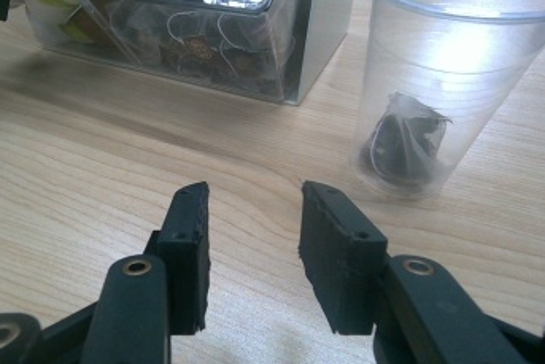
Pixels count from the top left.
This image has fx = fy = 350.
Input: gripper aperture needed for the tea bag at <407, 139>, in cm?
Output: About 3 centimeters.
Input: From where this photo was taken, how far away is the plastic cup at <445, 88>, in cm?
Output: Somewhere near 13 centimeters.
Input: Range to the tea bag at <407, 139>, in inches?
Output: The camera is 6 inches from the tea bag at <407, 139>.
